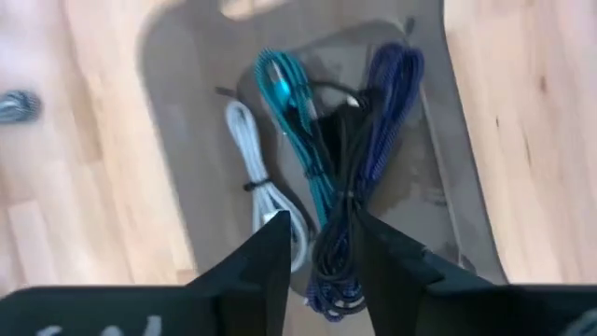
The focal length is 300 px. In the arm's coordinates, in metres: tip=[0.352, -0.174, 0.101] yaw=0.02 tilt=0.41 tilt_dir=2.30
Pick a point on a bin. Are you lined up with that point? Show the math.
Bin: at (177, 139)
Going straight down, the gripper lands at: (346, 196)
Offset right in the picture ≈ -0.136 m
Offset up in the picture ≈ 0.036 m
Picture right, in the arm's axes = (cos(yaw), sin(yaw)) = (cos(0.02), sin(0.02)) = (1.000, 0.020)
Picture up, in the arm's axes = (-sin(yaw), cos(yaw)) = (-0.020, 1.000)
Move = offset right · picture right + offset up · picture up = -0.136 · (1.000, 0.020) + 0.036 · (-0.020, 1.000) = (-0.137, 0.033) m
Goal = tip + move = (0.352, -0.174) + (-0.137, 0.033) = (0.215, -0.141) m
Distance to move = √((-0.137)² + 0.033²) = 0.141 m
Lined up (within 0.02 m)? 0.141 ≥ 0.02, so no
